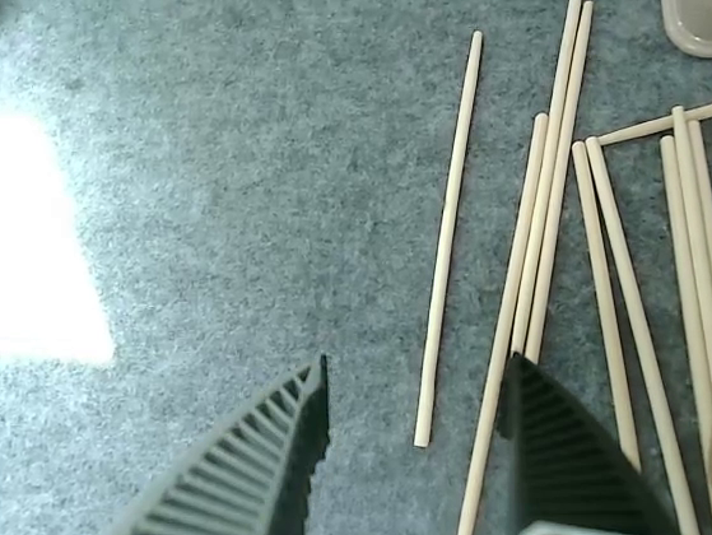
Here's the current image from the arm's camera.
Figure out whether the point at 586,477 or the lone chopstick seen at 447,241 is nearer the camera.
the point at 586,477
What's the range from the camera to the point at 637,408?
around 217 mm
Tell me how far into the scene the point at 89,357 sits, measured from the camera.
around 270 mm
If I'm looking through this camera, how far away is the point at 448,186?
around 256 mm
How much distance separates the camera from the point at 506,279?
around 241 mm
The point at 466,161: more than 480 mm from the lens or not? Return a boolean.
false
